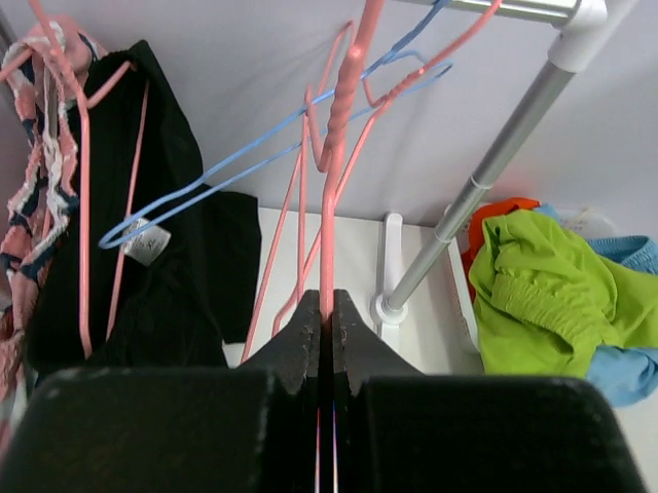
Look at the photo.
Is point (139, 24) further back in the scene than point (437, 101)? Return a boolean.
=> False
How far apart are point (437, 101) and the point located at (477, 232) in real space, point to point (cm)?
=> 22.7 cm
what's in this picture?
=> a black gripper is in front of pink and blue hangers on a rack, with dark and patterned clothes hanging on the left and a pile of bright clothes on the right.
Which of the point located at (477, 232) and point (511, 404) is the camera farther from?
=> The point located at (477, 232)
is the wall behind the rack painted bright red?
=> no, it's a pale grey or white
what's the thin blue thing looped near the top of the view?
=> a clothes hanger
